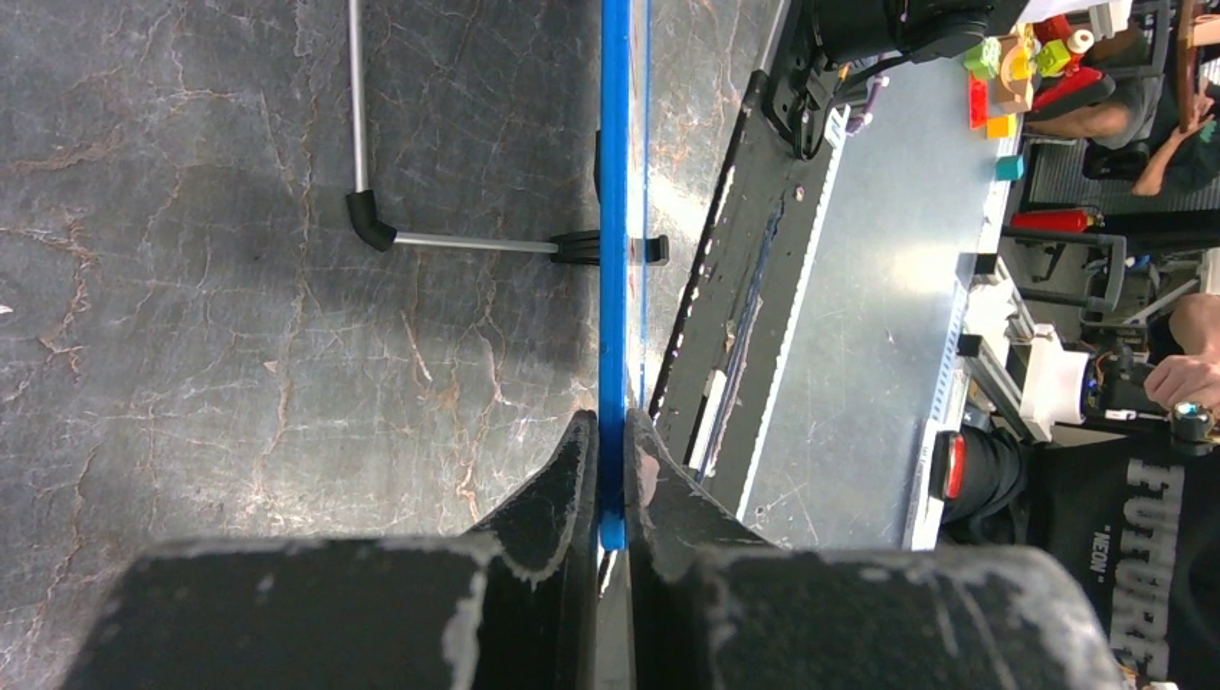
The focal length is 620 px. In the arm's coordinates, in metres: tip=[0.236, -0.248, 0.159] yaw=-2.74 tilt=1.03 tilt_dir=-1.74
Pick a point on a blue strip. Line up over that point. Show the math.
Blue strip: pixel (616, 319)
Where the gripper would land: (371, 372)
Error right in the image ≈ -0.010 m (measured parallel to the ground, though from here the point appears right of the landing spot)
Error up in the image ≈ 0.026 m
Image right, in the arm's axes = (cos(yaw), sin(yaw)) = (cos(-2.74), sin(-2.74)) = (-0.920, -0.391)
Image up, in the arm's axes = (-sin(yaw), cos(yaw)) = (0.391, -0.920)
Move = error right * image right + error up * image up = -0.010 * (-0.920, -0.391) + 0.026 * (0.391, -0.920) = (0.019, -0.020) m
Goal = tip + move = (0.236, -0.248) + (0.019, -0.020) = (0.255, -0.268) m
Length of the move = sqrt(0.019^2 + (-0.020)^2) = 0.028 m
Lined up before the move (within 0.02 m)? 0.028 >= 0.02, so no
